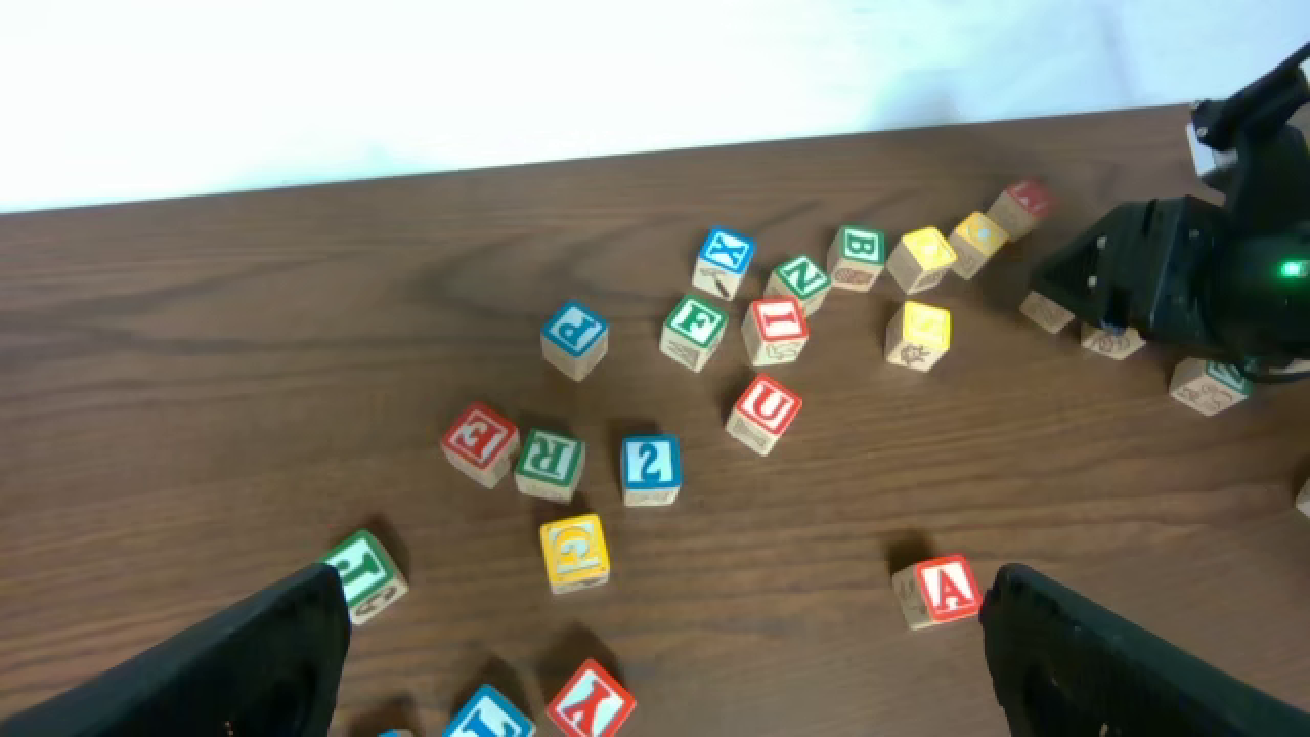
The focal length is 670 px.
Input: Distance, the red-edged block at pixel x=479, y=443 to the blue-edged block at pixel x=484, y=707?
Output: 12.6 centimetres
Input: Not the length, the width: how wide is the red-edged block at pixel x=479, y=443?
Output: 3.7 centimetres
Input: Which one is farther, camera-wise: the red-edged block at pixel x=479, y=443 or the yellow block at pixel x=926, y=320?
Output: the yellow block
